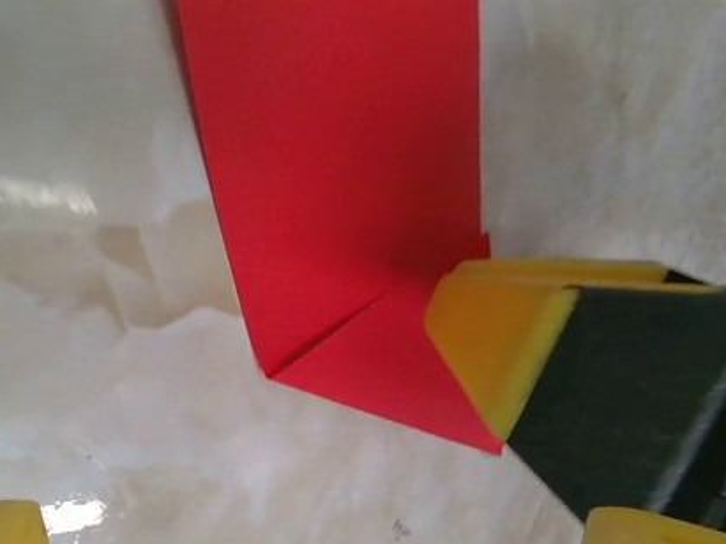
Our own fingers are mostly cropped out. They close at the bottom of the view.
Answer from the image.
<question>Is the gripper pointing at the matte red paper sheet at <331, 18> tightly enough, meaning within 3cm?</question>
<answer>no</answer>
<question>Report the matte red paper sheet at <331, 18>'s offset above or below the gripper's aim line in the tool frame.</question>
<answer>5.8cm up</answer>
